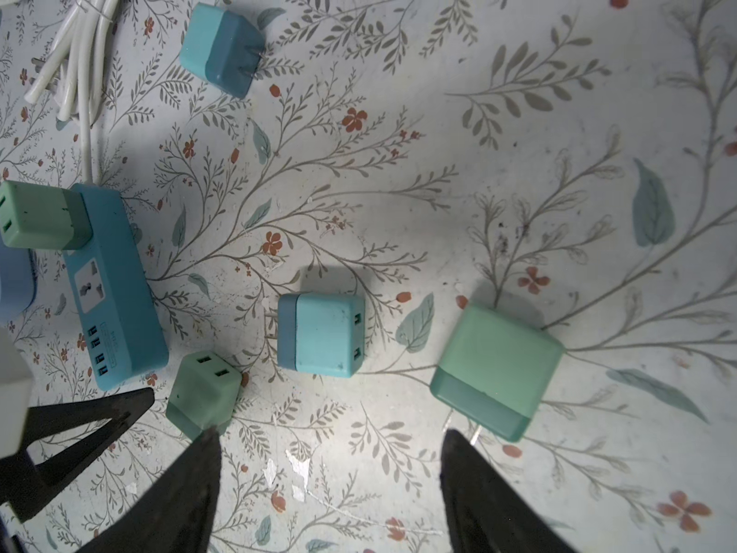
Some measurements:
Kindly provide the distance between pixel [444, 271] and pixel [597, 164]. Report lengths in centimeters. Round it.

8 cm

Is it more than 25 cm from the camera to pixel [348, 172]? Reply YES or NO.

NO

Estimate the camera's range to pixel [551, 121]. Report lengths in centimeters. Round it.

16 cm

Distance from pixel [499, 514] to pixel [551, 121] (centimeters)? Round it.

15 cm

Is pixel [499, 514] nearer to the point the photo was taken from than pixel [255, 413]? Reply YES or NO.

YES

